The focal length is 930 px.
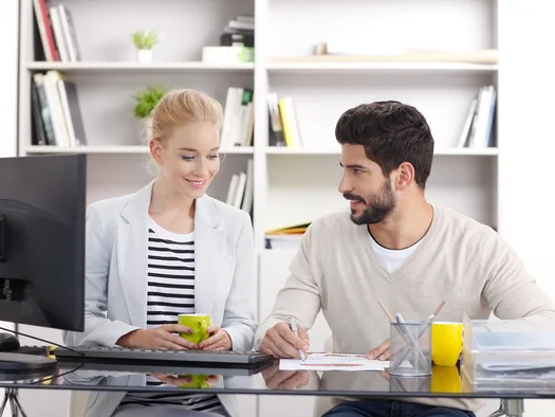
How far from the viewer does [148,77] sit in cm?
418

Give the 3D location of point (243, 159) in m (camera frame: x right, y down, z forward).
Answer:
(-0.15, -0.22, 4.14)

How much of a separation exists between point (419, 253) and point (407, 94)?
6.30 feet

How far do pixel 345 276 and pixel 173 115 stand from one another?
61 centimetres

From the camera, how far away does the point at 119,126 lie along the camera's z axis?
420cm

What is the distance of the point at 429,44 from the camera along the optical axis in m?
4.11

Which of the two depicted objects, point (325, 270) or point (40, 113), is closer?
point (325, 270)

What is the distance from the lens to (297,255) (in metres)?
2.40

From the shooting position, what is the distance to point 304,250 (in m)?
2.40

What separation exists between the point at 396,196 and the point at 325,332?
5.15 ft

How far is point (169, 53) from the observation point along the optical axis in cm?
418

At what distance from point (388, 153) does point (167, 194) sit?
0.59m

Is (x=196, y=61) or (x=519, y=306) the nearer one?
(x=519, y=306)

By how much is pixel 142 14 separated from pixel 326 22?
83cm

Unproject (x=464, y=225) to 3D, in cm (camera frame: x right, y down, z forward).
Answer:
(47, 4, 233)

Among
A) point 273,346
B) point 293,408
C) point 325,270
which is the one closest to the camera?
point 273,346

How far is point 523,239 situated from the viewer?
3971 millimetres

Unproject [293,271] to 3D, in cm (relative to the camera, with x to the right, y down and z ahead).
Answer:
(4, 16, 239)

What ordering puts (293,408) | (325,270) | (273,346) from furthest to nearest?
(293,408) > (325,270) > (273,346)

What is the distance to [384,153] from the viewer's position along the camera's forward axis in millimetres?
2327

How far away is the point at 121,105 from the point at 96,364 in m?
2.48

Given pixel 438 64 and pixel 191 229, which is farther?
pixel 438 64

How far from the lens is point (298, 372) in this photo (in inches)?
70.2
